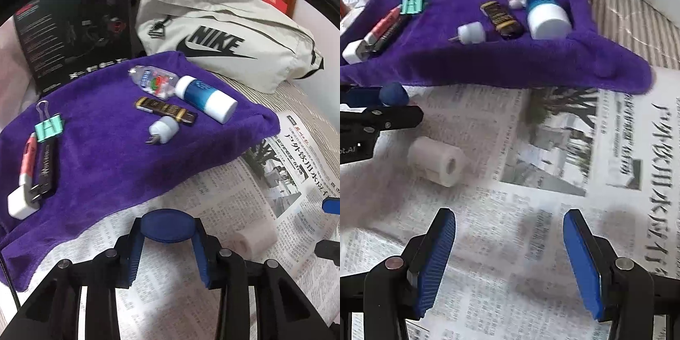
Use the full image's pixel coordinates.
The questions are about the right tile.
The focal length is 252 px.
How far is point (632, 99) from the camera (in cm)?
18.0
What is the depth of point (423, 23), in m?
0.291
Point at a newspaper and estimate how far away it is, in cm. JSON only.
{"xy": [626, 200], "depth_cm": 15.0}
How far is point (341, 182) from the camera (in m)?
0.205
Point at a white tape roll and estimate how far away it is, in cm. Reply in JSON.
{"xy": [439, 165], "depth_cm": 15.9}
